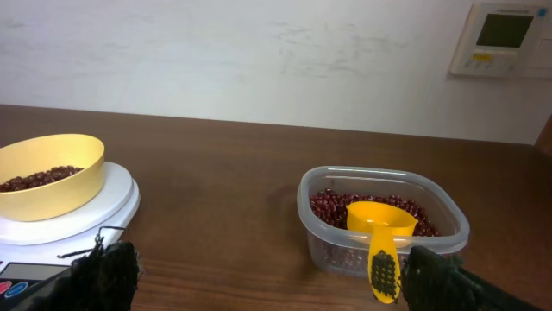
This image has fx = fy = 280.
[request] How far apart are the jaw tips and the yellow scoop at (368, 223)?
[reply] 0.19 m
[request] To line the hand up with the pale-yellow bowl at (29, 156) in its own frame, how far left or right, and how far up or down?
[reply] 0.29 m left, 0.07 m down
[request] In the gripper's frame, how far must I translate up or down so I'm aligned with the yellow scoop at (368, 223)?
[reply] 0.09 m down
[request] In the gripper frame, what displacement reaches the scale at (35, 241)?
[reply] 0.23 m left, 0.12 m down, 0.14 m forward
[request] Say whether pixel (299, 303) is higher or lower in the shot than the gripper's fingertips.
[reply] lower
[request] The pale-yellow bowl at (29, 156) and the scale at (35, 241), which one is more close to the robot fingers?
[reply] the scale
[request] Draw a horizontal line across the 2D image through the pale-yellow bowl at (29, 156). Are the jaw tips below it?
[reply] yes
